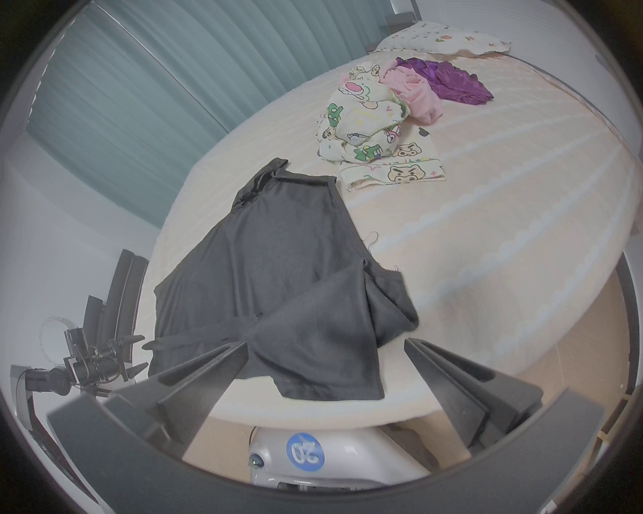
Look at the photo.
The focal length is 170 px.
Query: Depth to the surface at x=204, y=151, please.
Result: 126.4 centimeters
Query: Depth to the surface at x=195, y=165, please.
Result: 105.3 centimeters
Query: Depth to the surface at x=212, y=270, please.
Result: 31.4 centimeters
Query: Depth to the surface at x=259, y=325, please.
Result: 19.6 centimeters
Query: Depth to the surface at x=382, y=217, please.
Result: 20.9 centimeters
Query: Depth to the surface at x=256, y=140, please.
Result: 55.9 centimeters
